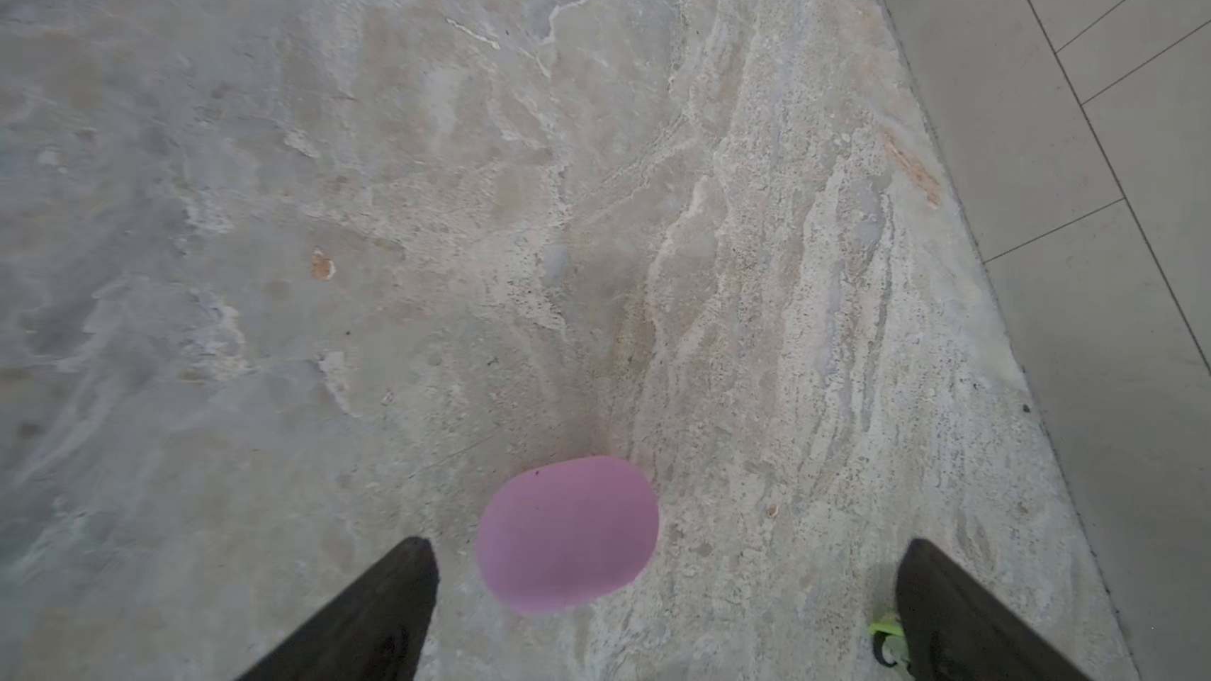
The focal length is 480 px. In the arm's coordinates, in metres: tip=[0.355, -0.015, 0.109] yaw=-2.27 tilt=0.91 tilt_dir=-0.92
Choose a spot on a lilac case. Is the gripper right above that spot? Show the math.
Lilac case: pixel (568, 536)
Going straight down, the gripper lands at: (601, 541)
Gap right in the image ≈ -0.011 m
Gap up in the image ≈ 0.001 m
Image right, in the arm's axes = (cos(yaw), sin(yaw)) = (cos(-2.27), sin(-2.27)) = (-0.644, -0.765)
Image up, in the arm's axes = (-sin(yaw), cos(yaw)) = (0.765, -0.644)
Move = gap right × image right + gap up × image up = -0.011 × (-0.644, -0.765) + 0.001 × (0.765, -0.644) = (0.008, 0.008) m
New position = tip + move = (0.355, -0.015) + (0.008, 0.008) = (0.363, -0.007) m
Distance to move = √(0.008² + 0.008²) = 0.011 m
Lined up (within 0.02 m)? 0.011 < 0.02, so yes
